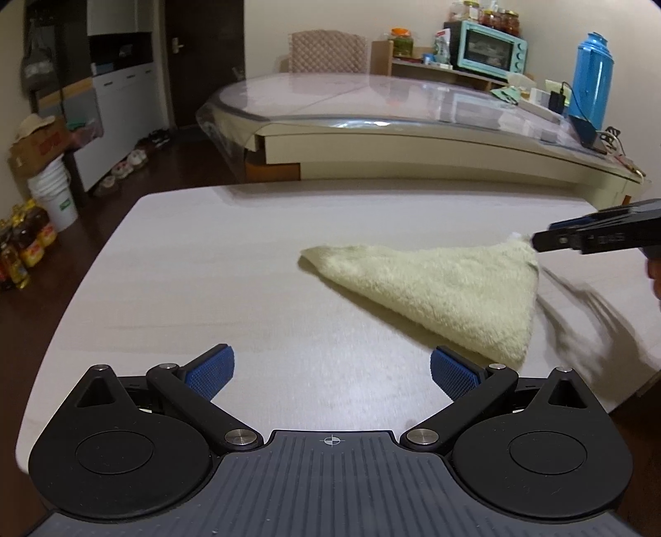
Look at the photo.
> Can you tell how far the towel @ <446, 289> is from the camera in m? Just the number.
0.225
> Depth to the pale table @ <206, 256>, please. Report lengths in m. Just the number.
0.286
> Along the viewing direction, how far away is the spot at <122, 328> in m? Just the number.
0.211
